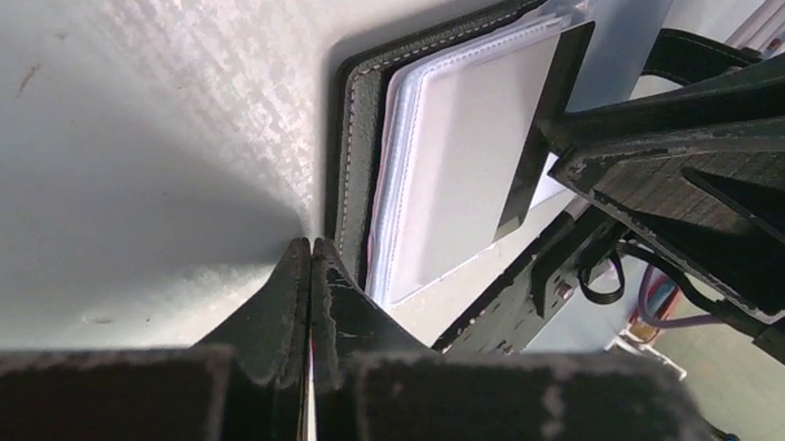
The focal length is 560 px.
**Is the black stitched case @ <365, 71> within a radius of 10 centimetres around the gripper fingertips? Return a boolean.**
True

